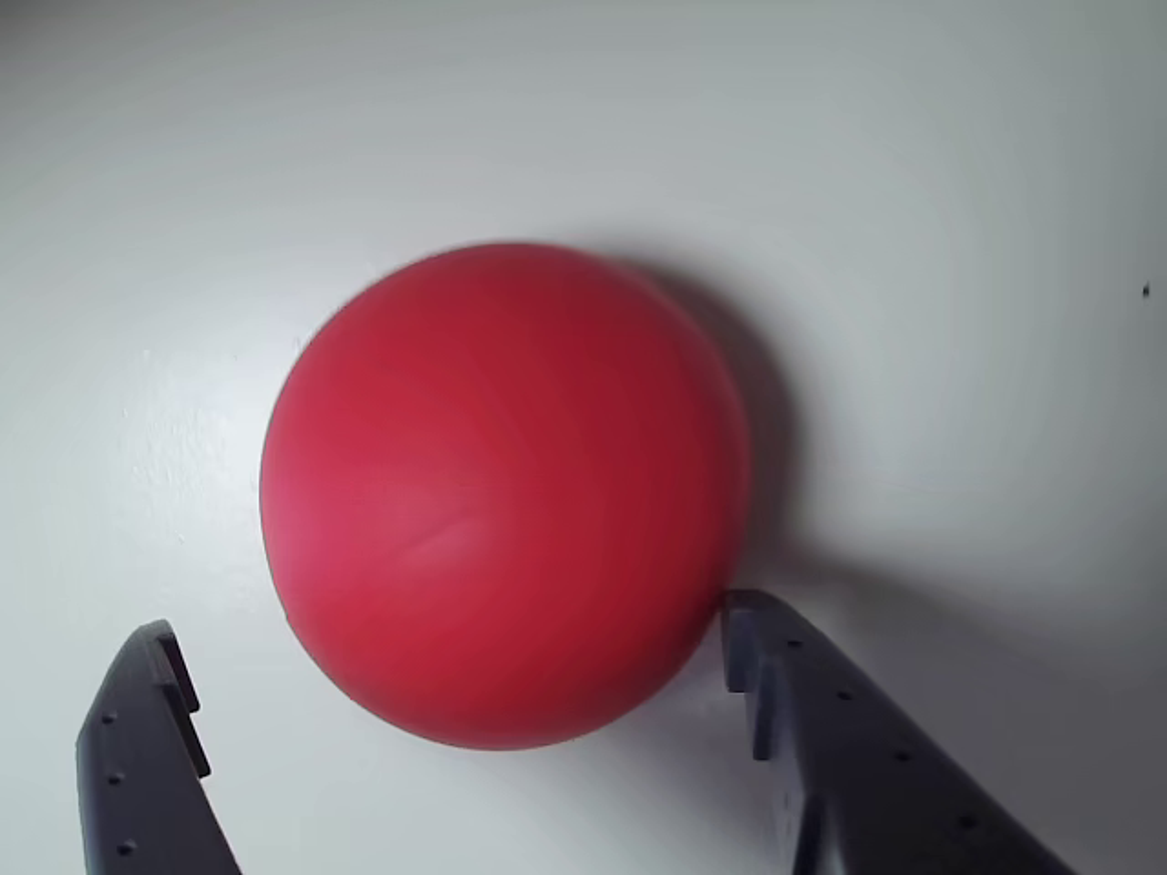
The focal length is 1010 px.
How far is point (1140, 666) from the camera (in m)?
0.14
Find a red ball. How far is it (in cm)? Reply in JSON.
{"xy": [504, 491], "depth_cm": 9.8}
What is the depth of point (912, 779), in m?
0.09
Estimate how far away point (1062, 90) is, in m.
0.14
